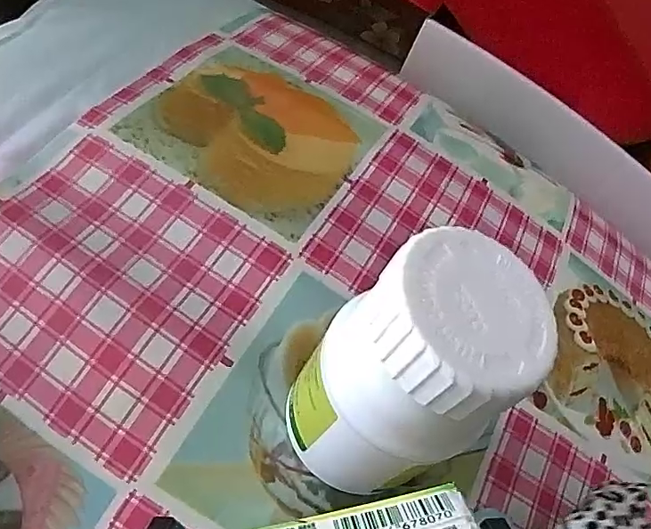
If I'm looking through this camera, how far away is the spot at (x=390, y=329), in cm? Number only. 13.1
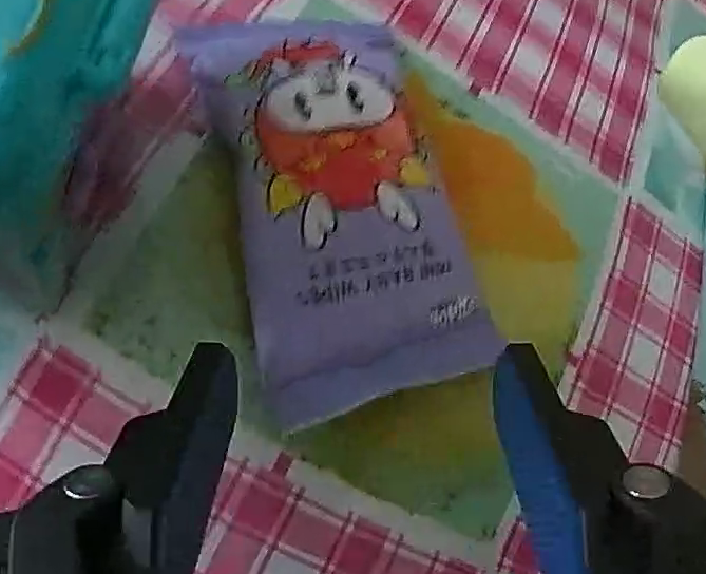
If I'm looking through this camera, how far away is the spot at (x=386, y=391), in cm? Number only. 14.1
